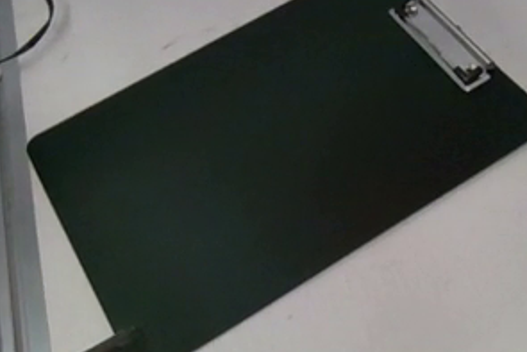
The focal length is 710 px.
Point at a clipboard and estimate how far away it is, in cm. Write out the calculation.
Pixel: (208, 188)
Edges: (83, 262), (463, 34)
Size in the image = √((463 - 83)² + (262 - 34)²) = 443 px
True size ≈ 30.5 cm
Distance = focal length × true size / size in the image = 710 × 30.5 / 443 = 48.9 cm
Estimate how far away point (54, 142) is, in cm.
49.9
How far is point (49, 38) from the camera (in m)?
0.554
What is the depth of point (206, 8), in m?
0.551
